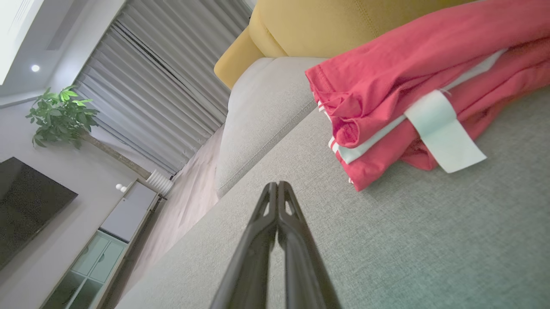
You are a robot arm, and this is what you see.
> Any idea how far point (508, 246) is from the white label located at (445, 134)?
approximately 8 centimetres
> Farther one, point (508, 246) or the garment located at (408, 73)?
the garment located at (408, 73)
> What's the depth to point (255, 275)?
approximately 6 centimetres
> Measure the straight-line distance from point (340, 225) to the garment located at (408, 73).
approximately 13 centimetres
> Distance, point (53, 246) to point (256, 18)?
approximately 267 centimetres
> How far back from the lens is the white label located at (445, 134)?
approximately 15 centimetres
